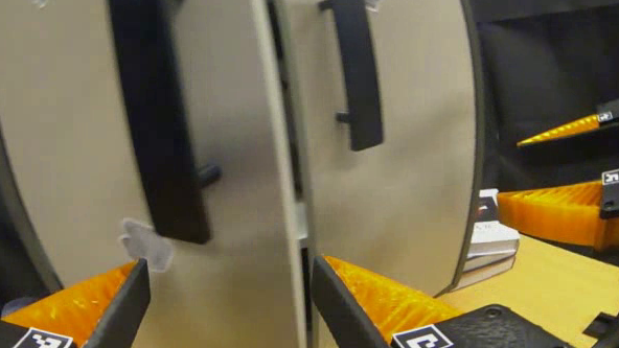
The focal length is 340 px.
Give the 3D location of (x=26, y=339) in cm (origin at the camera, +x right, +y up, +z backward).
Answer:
(-7.3, -6.0, -5.8)

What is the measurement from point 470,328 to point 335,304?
0.057 metres

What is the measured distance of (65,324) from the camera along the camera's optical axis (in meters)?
0.079

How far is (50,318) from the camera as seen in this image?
7.8 centimetres

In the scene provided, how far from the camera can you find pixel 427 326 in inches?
3.51

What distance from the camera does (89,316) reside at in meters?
0.088

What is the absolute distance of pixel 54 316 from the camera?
8.0 centimetres

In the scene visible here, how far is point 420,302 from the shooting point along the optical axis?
11.2cm

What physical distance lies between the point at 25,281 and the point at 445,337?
3.282 ft

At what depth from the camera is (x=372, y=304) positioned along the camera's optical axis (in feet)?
0.372

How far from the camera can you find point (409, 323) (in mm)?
99

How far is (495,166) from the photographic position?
633 mm

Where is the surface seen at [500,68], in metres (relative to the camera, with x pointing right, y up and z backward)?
(0.416, 0.222, -0.591)

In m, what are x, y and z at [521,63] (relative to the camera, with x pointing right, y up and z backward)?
(0.458, 0.226, -0.562)
